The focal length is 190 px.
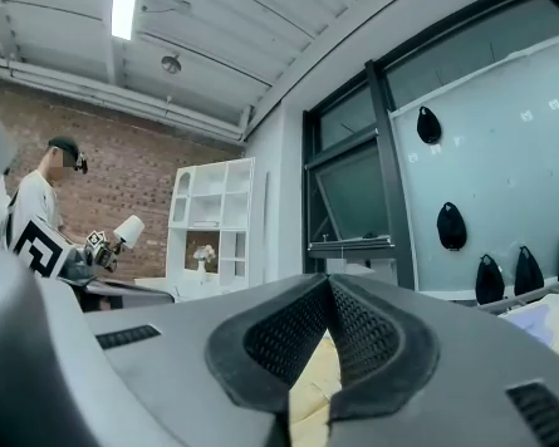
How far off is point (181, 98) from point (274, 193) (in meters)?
1.94

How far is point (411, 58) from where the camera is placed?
90.4 centimetres

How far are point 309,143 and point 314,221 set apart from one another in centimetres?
83.8

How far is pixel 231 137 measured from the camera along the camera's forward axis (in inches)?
95.17

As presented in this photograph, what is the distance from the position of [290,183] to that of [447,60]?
1.66m

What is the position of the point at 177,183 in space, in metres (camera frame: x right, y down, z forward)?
(-1.126, -0.387, 2.042)

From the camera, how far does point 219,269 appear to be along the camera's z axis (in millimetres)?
1695

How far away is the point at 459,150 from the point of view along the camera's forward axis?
69.0 cm

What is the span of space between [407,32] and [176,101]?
2.84 metres

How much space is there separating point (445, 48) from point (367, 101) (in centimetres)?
80.3

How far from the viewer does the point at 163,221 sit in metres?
2.20

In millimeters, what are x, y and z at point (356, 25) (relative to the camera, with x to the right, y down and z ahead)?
(496, -1470, 871)

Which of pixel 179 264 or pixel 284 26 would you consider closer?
pixel 284 26

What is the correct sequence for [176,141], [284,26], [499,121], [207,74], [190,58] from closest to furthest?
[499,121]
[284,26]
[190,58]
[207,74]
[176,141]

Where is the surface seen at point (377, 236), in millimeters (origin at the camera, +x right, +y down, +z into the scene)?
(726, 124, 1333)

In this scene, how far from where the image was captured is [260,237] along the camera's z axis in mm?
1798

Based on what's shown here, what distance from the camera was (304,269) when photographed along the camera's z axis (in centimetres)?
170.3

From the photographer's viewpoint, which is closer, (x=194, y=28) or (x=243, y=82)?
(x=194, y=28)

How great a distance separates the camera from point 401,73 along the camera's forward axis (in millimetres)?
1014

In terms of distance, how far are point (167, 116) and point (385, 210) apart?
8.324ft

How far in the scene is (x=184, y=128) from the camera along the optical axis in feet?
7.64

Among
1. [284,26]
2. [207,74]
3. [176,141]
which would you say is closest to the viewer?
[284,26]

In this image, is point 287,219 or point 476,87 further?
point 287,219
